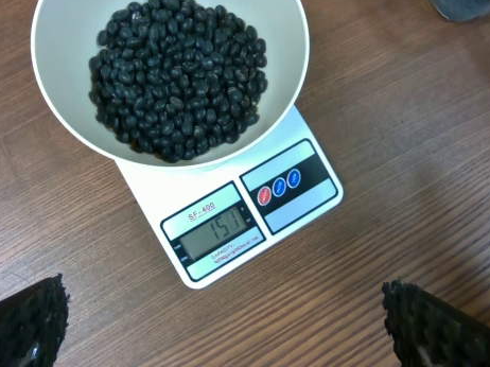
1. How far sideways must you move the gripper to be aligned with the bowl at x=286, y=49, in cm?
right by 3.7cm
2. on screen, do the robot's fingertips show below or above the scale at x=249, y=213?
below
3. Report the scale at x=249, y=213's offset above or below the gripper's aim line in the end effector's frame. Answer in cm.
down by 7.7cm
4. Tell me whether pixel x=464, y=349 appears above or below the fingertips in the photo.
below
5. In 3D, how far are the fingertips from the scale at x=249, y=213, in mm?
184mm
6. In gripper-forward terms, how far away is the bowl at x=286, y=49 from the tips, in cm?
18.5cm
